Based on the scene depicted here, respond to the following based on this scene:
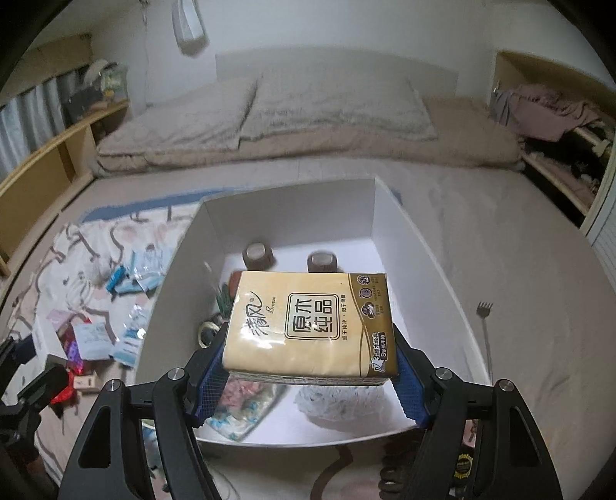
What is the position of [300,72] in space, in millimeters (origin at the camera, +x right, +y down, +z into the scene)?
(-38, -759, 707)

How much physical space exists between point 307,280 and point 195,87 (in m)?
1.26

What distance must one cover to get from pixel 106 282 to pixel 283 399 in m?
0.42

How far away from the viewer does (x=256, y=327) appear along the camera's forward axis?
0.311 ft

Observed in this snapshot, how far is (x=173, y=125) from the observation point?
67.1 centimetres

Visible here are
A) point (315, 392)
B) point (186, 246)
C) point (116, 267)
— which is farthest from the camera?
point (116, 267)

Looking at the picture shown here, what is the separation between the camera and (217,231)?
360 mm

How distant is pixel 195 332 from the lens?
25.3cm

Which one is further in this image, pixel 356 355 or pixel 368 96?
pixel 368 96

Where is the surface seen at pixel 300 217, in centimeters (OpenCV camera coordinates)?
(-1.5, -7.2, 35.9)

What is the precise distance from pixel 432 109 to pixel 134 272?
1.14 metres

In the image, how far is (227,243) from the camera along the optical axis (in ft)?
1.24

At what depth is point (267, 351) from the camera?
3.43 inches

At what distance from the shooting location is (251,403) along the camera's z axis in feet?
0.70

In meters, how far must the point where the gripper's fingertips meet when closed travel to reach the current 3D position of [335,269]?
0.21

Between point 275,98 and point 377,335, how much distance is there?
0.85 m

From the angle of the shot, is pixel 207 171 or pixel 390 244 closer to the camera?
pixel 390 244

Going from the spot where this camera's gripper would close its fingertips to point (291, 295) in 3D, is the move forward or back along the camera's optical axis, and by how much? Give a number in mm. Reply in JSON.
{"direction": "back", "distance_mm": 24}

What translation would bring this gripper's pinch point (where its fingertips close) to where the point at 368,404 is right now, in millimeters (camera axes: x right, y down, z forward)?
(51, 88, 54)

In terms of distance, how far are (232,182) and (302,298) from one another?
0.60 meters

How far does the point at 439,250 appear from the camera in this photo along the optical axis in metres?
0.40

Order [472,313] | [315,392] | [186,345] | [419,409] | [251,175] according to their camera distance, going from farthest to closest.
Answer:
[251,175], [472,313], [186,345], [315,392], [419,409]

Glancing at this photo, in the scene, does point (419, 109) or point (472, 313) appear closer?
point (472, 313)

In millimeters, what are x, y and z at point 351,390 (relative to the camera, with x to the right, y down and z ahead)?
(37, 114, 193)

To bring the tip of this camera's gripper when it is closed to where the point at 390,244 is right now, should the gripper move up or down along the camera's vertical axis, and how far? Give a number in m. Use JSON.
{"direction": "up", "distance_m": 0.064}

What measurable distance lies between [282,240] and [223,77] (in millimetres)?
1001

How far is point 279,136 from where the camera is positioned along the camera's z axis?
69.0cm
